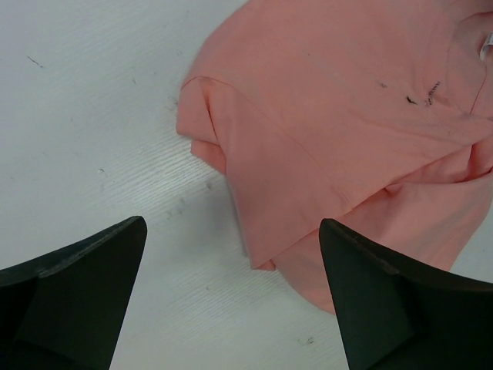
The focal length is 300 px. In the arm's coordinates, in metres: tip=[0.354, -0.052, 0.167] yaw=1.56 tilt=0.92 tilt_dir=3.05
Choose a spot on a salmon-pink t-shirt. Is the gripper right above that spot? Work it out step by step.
Salmon-pink t-shirt: pixel (344, 111)
Spot straight below the gripper: (222, 211)
Offset right in the picture: about 0.120 m
Offset up in the picture: about 0.099 m
Picture right, in the arm's axes = (cos(yaw), sin(yaw)) = (cos(1.56), sin(1.56)) = (0.011, 1.000)
Picture up, in the arm's axes = (-sin(yaw), cos(yaw)) = (-1.000, 0.011)
Move = offset right * picture right + offset up * picture up = 0.120 * (0.011, 1.000) + 0.099 * (-1.000, 0.011) = (-0.098, 0.121) m
New position = tip + move = (0.354, -0.052) + (-0.098, 0.121) = (0.256, 0.069) m
Distance to move = sqrt((-0.098)^2 + 0.121^2) = 0.156 m
Lined up (within 0.02 m)? 0.156 >= 0.02, so no
